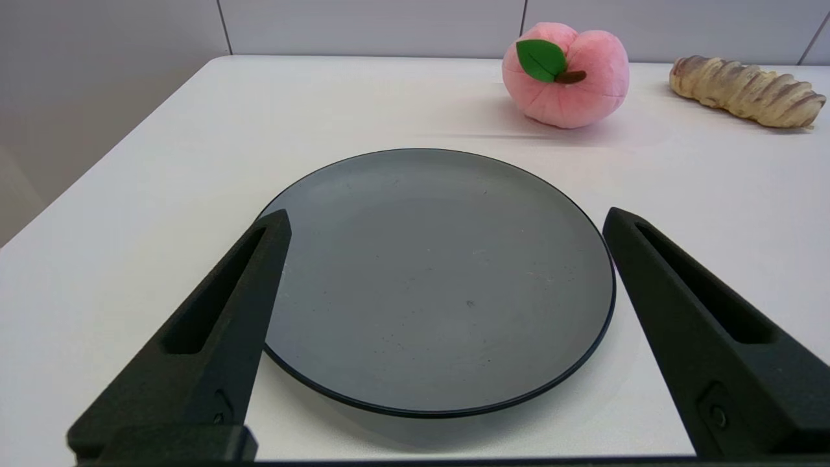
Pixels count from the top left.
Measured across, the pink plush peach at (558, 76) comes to 116 mm.
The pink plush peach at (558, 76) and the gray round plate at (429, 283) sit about 239 mm from each other.
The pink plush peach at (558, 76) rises 89 mm from the table.
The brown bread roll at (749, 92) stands 43 mm high.
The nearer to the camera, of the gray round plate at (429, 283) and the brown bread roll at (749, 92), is the gray round plate.
